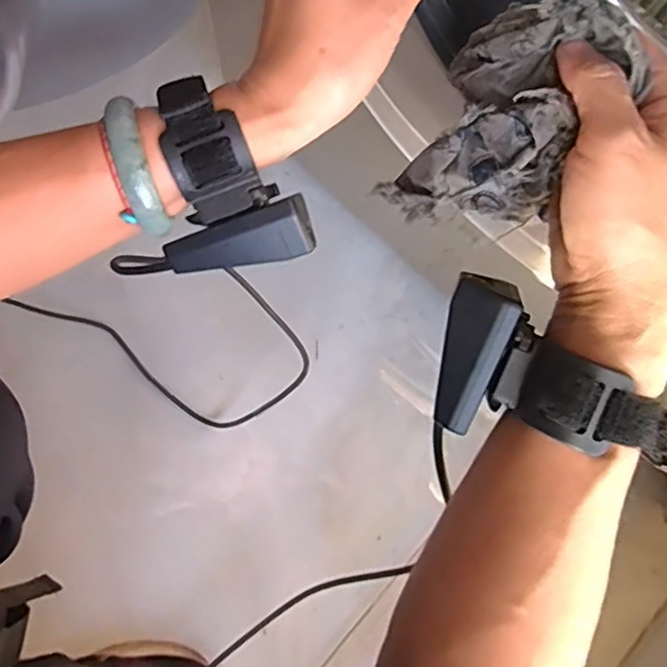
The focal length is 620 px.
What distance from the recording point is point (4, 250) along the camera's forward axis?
0.252 metres

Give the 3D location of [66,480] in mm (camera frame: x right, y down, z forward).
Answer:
(-249, 135, 586)

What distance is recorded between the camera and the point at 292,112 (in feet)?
0.844

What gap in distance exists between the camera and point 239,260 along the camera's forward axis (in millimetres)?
298

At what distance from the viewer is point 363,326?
2.083 ft

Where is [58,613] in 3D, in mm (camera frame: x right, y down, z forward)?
(-247, 248, 578)

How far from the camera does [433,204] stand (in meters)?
0.303

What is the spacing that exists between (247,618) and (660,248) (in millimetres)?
497

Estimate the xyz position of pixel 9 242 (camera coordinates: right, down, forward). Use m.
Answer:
(-0.136, -0.038, 0.251)

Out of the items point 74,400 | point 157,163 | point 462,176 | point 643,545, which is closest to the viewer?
point 157,163

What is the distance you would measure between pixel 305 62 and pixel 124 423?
448mm

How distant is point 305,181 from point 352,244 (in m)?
0.084

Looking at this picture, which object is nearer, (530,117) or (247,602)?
(530,117)

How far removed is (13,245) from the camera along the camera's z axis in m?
0.252

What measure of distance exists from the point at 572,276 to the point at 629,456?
7.4 cm

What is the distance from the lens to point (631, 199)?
238mm

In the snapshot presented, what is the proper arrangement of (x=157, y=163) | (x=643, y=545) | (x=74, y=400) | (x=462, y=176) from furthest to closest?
(x=643, y=545) → (x=74, y=400) → (x=462, y=176) → (x=157, y=163)

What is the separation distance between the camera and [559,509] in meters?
0.262

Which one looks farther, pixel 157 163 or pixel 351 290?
pixel 351 290

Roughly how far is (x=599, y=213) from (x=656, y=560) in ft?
1.709

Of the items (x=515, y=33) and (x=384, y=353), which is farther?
(x=384, y=353)

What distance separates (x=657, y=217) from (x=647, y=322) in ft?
0.133

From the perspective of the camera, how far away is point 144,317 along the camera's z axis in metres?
0.618
